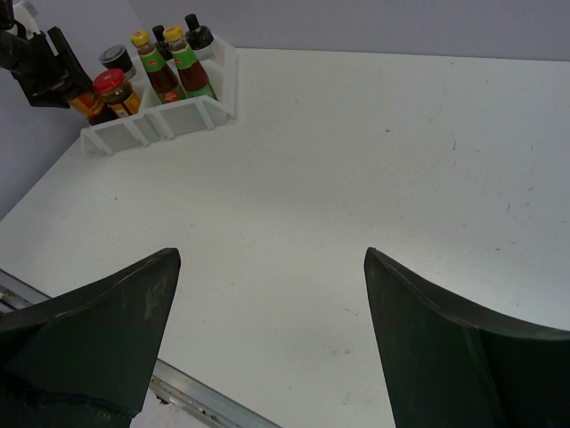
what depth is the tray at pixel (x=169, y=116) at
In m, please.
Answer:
The tray at pixel (x=169, y=116) sits about 0.692 m away.
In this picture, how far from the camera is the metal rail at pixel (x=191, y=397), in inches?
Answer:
I'd estimate 17.5 in.
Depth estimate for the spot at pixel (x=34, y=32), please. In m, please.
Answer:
Depth: 0.555 m.
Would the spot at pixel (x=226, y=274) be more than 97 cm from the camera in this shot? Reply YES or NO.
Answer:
NO
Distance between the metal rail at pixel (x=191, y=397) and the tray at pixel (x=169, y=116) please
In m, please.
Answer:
Around 0.511 m.
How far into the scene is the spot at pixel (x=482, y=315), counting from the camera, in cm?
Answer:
The depth is 8.2 cm.
